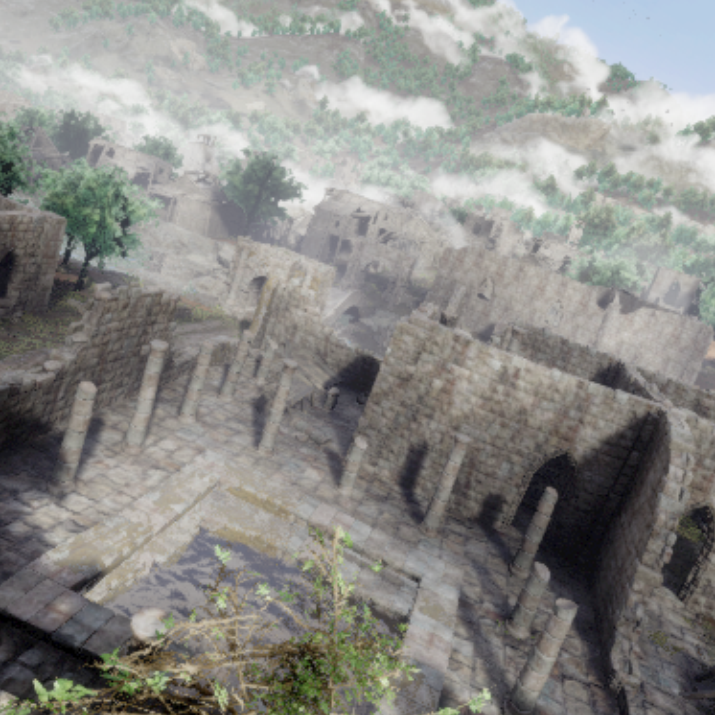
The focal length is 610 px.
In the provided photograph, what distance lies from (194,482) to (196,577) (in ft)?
12.7

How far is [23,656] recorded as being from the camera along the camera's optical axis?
13157 mm

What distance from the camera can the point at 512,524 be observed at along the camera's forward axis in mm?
26076

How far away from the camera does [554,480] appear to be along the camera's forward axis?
3146 cm

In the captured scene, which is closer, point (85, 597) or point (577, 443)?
point (85, 597)

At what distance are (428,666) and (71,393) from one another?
14.4 meters

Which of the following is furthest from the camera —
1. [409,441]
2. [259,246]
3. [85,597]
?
[259,246]

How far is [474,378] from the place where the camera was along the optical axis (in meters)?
24.4

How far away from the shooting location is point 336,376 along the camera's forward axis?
35376mm

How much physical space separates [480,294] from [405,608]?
6300 centimetres

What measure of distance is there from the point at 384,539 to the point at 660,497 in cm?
881

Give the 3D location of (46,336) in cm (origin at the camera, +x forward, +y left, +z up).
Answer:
(3321, 1658, 121)

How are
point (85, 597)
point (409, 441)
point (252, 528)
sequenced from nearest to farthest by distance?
1. point (85, 597)
2. point (252, 528)
3. point (409, 441)

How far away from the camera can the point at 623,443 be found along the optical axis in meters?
23.3

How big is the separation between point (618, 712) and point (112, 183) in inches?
1555

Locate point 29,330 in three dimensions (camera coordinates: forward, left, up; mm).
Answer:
(33269, 17534, 1518)

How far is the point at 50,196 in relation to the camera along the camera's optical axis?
3894 cm

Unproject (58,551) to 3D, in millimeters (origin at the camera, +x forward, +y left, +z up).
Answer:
(15709, 7373, -4743)

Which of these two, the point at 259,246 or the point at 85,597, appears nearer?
the point at 85,597

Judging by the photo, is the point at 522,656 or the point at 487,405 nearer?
the point at 522,656

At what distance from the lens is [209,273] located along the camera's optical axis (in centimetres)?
7324

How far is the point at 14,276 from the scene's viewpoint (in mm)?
33560

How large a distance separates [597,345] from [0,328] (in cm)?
5808
